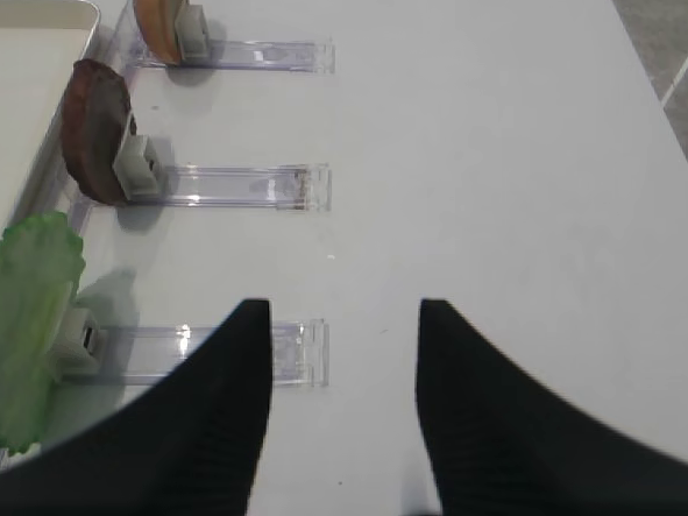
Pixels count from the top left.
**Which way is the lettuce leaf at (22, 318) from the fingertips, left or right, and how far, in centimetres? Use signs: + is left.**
+14.8

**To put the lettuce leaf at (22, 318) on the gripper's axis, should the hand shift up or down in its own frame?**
down

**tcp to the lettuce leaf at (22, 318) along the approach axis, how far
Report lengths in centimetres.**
12.6

